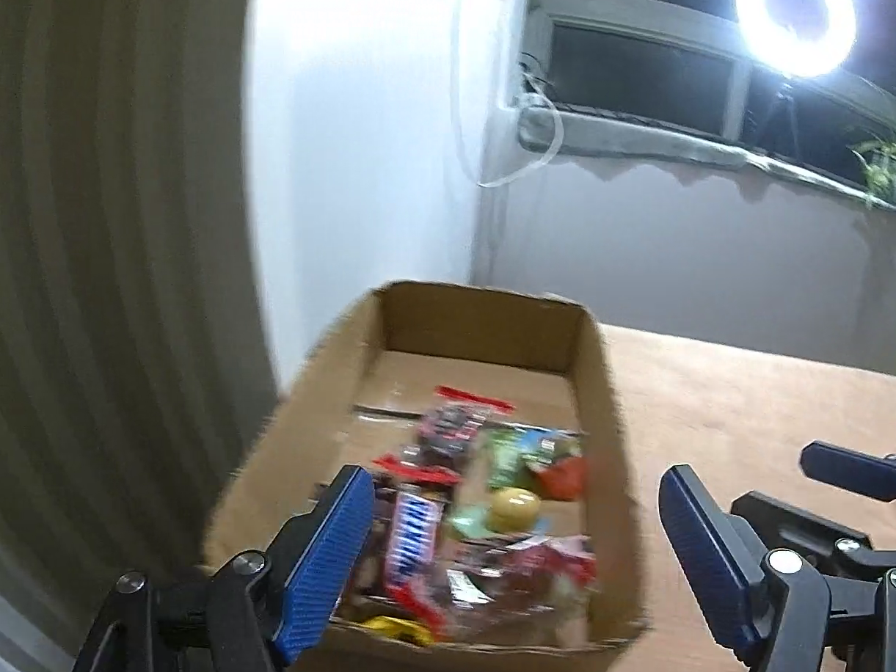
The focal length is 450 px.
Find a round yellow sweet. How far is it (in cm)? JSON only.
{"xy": [515, 509], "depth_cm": 21.7}
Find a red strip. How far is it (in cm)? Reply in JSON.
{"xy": [474, 398], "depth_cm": 28.7}
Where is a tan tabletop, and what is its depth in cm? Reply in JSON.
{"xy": [745, 406], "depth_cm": 35.3}
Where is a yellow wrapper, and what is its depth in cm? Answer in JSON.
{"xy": [398, 626], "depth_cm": 14.4}
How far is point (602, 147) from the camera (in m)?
0.723
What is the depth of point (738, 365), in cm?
40.8
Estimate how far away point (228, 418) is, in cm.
21.5
